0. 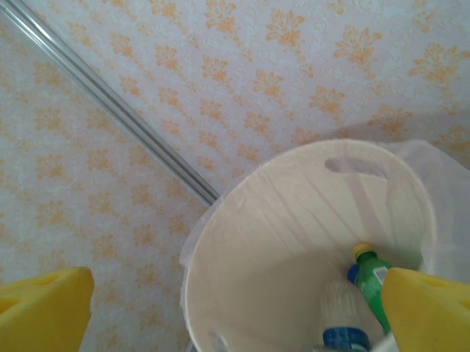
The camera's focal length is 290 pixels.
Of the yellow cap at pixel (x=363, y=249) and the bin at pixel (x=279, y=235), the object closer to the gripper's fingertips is the bin.
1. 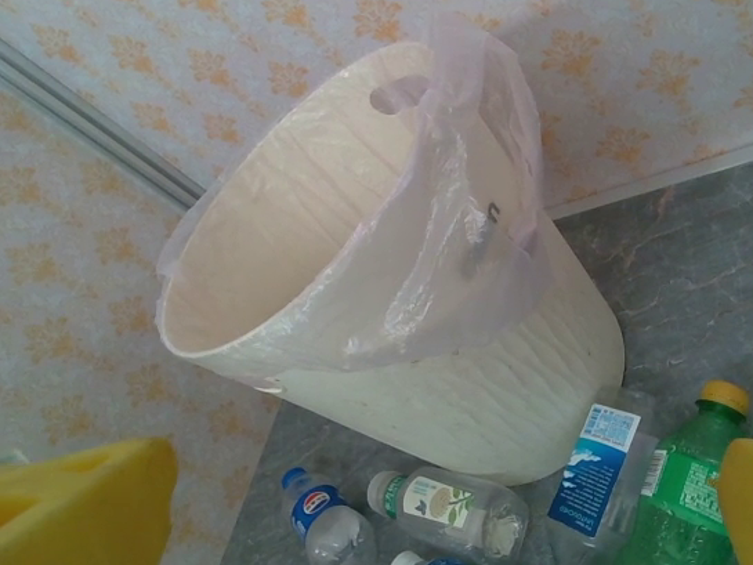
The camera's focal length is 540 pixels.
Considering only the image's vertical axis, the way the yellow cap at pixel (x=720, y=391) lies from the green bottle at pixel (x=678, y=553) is up.
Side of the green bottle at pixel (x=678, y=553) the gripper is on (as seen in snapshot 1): left
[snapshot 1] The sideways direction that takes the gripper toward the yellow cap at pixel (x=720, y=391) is right.
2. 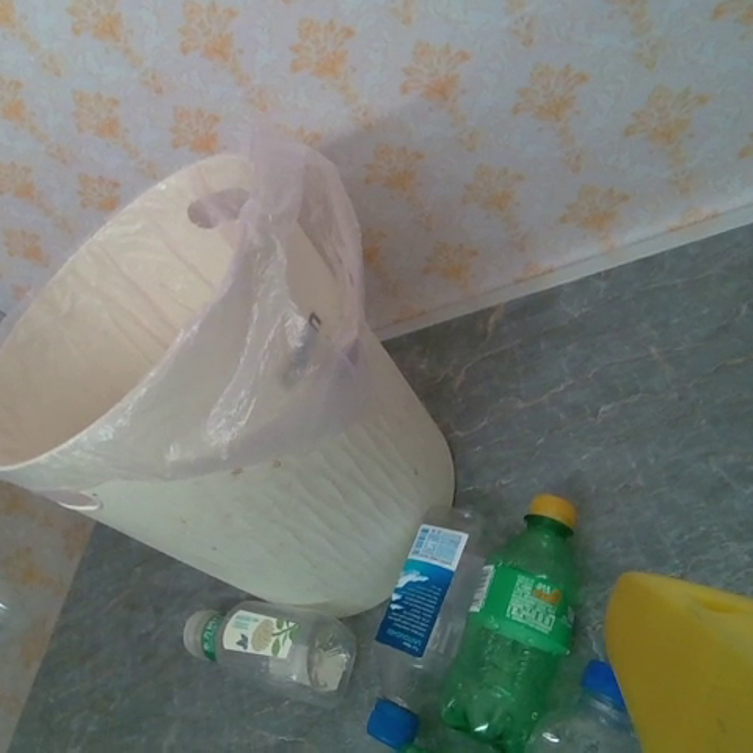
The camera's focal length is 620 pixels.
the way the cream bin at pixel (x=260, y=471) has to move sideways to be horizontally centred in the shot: right.
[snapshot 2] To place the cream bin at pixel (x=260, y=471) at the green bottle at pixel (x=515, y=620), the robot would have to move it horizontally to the right in the image.
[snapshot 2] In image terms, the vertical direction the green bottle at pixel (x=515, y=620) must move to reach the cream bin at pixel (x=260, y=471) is up.
